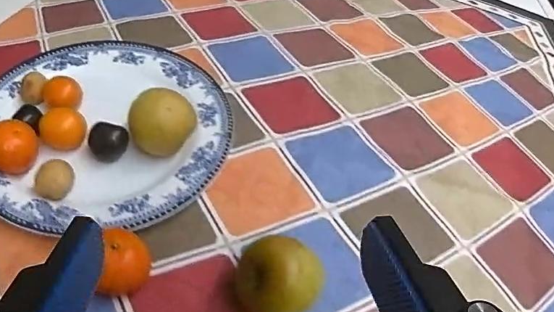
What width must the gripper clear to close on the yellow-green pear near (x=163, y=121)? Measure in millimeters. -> 48 mm
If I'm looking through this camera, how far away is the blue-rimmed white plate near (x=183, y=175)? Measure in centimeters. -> 30.2 cm
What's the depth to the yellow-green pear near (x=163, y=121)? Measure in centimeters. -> 30.0 cm
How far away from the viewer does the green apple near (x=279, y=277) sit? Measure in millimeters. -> 215 mm
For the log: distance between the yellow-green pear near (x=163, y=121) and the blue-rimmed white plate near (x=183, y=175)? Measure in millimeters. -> 40 mm
